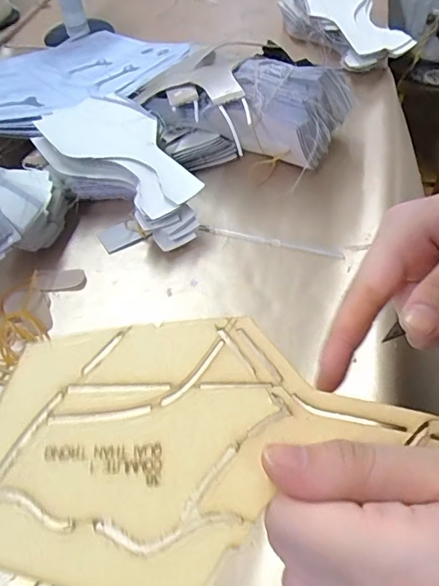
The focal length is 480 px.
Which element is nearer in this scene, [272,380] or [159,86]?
[272,380]

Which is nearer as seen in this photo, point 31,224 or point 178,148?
point 31,224

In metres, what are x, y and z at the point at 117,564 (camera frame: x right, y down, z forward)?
(-0.028, 0.075, 0.137)

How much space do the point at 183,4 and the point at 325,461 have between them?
75.8cm

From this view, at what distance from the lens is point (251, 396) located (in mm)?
164

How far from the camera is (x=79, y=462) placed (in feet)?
0.49

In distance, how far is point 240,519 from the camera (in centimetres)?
14.6

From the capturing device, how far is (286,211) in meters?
0.43

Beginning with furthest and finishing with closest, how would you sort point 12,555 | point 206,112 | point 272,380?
point 206,112 → point 272,380 → point 12,555

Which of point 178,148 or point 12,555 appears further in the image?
point 178,148

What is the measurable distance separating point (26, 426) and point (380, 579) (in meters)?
0.11

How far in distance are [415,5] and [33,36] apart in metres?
0.62

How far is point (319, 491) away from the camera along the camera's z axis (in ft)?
0.46

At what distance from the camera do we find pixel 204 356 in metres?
0.17

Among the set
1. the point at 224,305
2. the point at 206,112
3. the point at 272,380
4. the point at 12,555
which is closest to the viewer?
the point at 12,555

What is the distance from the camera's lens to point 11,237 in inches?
14.36

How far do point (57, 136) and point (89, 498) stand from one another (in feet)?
1.25

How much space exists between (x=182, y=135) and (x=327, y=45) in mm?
251

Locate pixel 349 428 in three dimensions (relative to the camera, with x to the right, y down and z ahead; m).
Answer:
(0.044, 0.045, 0.165)

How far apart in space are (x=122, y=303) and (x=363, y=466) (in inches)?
10.51

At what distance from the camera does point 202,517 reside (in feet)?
0.48

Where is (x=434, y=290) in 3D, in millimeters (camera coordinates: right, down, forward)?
(85, -1, 191)

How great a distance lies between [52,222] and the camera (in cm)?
41.0
